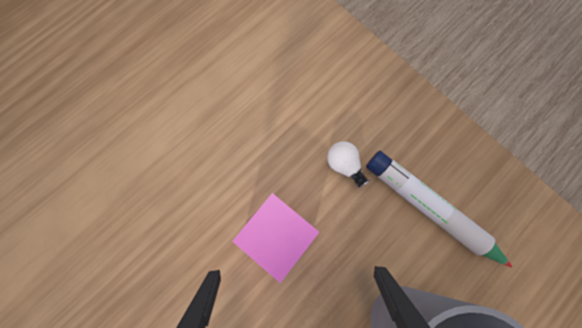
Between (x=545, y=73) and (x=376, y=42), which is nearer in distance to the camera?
(x=376, y=42)

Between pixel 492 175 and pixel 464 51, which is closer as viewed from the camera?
pixel 492 175

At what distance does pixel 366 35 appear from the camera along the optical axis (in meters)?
0.255

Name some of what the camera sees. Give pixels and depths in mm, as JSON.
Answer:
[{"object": "bulb", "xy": [346, 162], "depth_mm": 208}, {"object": "block", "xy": [275, 237], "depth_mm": 180}, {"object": "marker", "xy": [436, 208], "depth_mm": 207}]

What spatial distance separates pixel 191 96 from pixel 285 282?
17.4 cm

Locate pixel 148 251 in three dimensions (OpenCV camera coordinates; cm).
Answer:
(-11.0, 6.8, 21.5)

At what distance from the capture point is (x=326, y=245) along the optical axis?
0.714 ft

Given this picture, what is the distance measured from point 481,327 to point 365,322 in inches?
3.04

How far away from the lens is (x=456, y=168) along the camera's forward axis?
0.231 metres

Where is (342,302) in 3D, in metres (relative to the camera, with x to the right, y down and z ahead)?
(0.039, 0.105, 0.209)

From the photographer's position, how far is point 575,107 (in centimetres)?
95.2

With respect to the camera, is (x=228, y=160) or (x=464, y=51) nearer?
(x=228, y=160)

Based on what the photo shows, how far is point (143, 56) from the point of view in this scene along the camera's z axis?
248 millimetres

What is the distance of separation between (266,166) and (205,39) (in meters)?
0.131

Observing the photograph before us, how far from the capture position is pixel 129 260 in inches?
8.41

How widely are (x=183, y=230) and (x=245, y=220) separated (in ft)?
0.161

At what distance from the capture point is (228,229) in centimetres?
21.9

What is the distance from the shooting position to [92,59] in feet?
0.810
